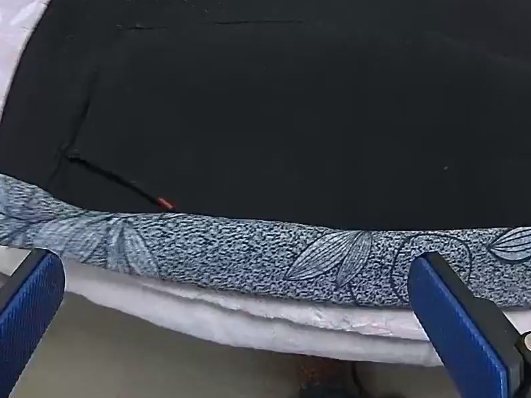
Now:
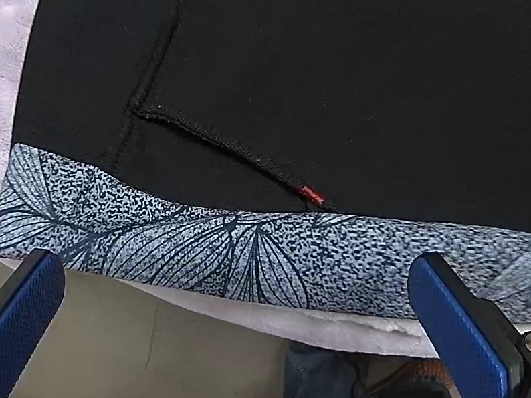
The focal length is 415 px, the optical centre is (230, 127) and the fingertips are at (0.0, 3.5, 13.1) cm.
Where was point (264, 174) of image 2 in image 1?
[137, 191]
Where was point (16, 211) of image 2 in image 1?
out of view
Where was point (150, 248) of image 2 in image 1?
[61, 230]
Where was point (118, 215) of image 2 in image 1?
[46, 213]
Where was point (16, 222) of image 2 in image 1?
out of view
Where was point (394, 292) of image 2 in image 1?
[217, 266]
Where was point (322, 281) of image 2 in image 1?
[165, 254]
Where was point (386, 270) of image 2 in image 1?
[207, 248]
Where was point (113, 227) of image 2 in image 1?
[42, 219]
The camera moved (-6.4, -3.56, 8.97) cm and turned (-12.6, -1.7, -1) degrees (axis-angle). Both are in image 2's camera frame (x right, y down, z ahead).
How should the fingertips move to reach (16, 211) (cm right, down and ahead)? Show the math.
In image 1: out of view, so can't triangulate
Estimated depth ~ 15.5 cm
Right of the camera ~ -9.0 cm
Down from the camera ~ 3.5 cm
From the fingertips = (right, down, depth) - fingertips = (-9.0, 3.5, 15.5) - (0.0, 3.5, 13.1) = (-9.0, 0.0, 2.4) cm
Would the fingertips close on that exact spot? no
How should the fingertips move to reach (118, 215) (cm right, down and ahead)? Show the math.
In image 1: (46, 213)
Lens distortion: too large to triangulate
Estimated depth ~ 15.8 cm
Right of the camera ~ -4.5 cm
Down from the camera ~ 3.5 cm
From the fingertips = (right, down, depth) - fingertips = (-4.5, 3.5, 15.8) - (0.0, 3.5, 13.1) = (-4.5, 0.0, 2.7) cm
Would the fingertips close on that exact spot? no
